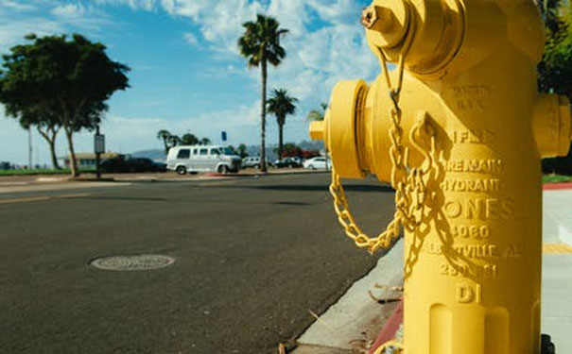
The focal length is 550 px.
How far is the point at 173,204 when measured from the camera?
42.7ft

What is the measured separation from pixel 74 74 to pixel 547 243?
24.5 meters

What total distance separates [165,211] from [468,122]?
10010mm

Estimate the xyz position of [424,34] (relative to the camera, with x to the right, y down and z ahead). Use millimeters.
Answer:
(388, -399, 1536)

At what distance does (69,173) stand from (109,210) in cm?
3056

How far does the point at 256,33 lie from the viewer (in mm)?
40500

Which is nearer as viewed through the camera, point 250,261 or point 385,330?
point 385,330

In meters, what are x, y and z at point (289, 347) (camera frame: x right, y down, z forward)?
(0.02, 1.09, 3.51)

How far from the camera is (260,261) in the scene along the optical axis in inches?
244

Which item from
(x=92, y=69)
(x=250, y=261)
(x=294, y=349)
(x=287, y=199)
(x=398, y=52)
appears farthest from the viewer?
(x=92, y=69)

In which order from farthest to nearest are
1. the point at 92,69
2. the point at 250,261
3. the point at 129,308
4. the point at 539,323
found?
the point at 92,69 → the point at 250,261 → the point at 129,308 → the point at 539,323

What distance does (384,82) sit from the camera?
1.87m

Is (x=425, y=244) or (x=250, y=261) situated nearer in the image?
(x=425, y=244)

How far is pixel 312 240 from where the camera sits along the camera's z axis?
25.1 ft

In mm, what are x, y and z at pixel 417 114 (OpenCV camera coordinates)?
(421, -200, 1760)

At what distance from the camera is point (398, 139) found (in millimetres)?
1696

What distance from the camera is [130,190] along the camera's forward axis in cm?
1909

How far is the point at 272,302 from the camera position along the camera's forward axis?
452 cm

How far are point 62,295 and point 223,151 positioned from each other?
31.2m

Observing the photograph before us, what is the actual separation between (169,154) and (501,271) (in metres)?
37.2

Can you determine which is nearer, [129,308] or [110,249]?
[129,308]

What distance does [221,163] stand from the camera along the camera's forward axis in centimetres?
3525

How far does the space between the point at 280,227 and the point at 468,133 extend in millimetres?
7321
